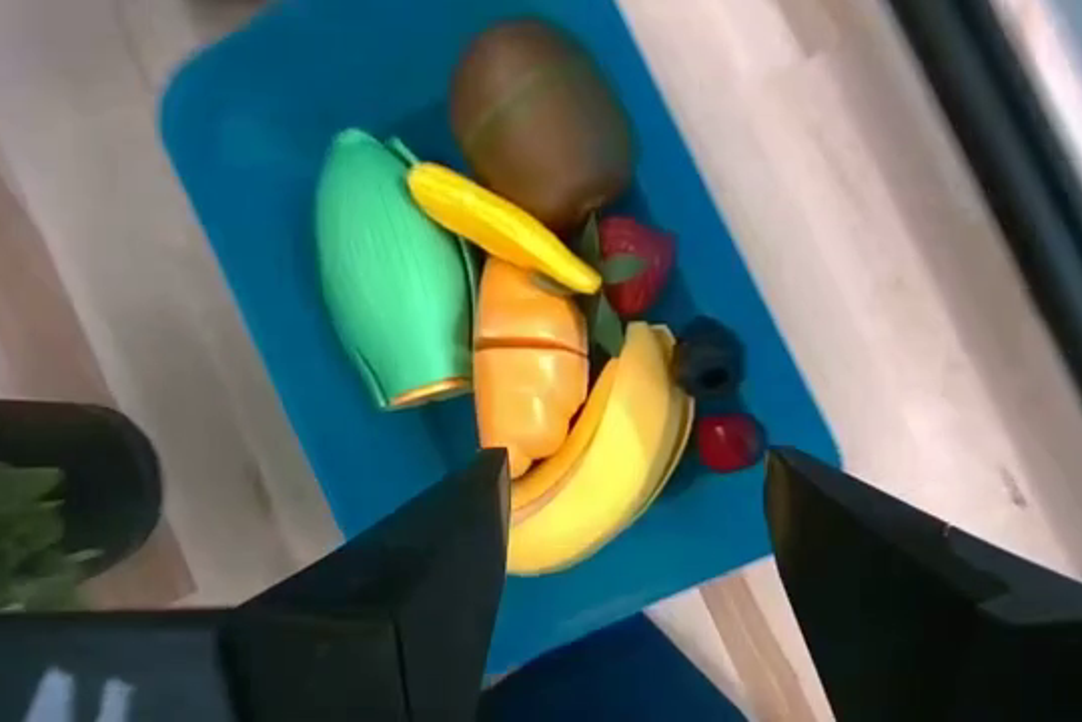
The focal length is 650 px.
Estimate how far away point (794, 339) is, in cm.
22.3
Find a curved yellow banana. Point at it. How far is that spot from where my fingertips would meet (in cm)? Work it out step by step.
Where the fingertips would meet: pixel (647, 473), depth ~ 10.9 cm
Curved yellow banana: pixel (602, 472), depth ~ 20.1 cm
Ahead = object depth - fingertip depth = 20.1 - 10.9 = 9.2 cm
Right of the fingertips ~ -0.5 cm
Down from the fingertips ~ 1.5 cm
Total distance = sqrt(ahead**2 + right**2 + down**2) = sqrt(9.2**2 + (-0.5)**2 + 1.5**2) = 9.3 cm
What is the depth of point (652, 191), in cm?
20.7
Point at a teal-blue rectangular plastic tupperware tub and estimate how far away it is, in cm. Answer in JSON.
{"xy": [251, 121], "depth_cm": 19.9}
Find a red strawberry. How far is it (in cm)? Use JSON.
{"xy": [636, 261], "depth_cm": 19.8}
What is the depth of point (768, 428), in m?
0.203
